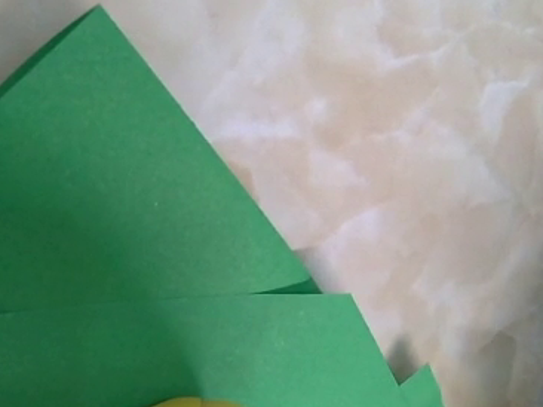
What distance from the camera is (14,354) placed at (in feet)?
0.226

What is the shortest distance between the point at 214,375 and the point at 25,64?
5.4 centimetres

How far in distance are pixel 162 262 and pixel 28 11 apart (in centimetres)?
3.8

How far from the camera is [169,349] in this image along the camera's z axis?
85mm

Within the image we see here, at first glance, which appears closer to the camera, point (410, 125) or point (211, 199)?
point (211, 199)

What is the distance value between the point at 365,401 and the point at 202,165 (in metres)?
0.063

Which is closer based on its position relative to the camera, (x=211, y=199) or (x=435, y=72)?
(x=211, y=199)

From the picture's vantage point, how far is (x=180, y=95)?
8.3 centimetres

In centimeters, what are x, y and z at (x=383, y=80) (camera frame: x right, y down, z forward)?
(2.1, -2.3, 11.4)

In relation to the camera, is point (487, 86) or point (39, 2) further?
point (487, 86)

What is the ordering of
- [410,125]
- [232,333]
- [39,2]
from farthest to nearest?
[410,125]
[232,333]
[39,2]

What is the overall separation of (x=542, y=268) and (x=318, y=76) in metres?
0.108

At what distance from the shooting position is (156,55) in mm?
80

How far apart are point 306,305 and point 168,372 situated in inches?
1.15

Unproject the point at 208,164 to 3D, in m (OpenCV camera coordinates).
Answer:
(-0.009, -0.006, 0.086)

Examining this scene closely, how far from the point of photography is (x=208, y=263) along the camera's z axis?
88 mm

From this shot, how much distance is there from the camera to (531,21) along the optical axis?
0.494 ft

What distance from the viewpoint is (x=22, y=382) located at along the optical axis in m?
0.070

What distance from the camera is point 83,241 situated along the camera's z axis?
74 mm

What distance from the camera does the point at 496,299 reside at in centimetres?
15.9

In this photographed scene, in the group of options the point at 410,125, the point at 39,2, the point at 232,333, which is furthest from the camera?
the point at 410,125

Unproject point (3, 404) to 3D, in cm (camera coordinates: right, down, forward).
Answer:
(-3.3, 2.5, 6.9)
